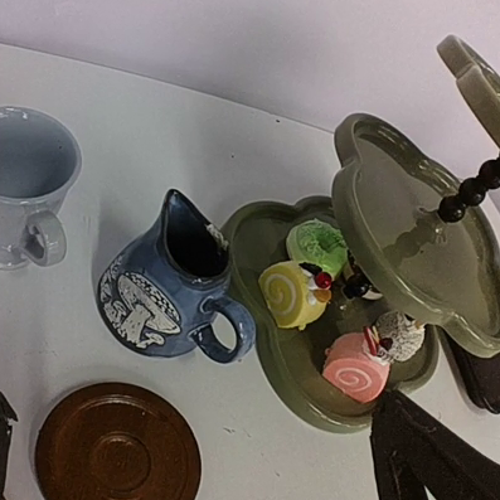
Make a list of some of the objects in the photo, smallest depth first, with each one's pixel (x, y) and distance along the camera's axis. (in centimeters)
- blue ceramic pitcher: [163, 294], 27.1 cm
- pink roll cake: [352, 365], 32.7 cm

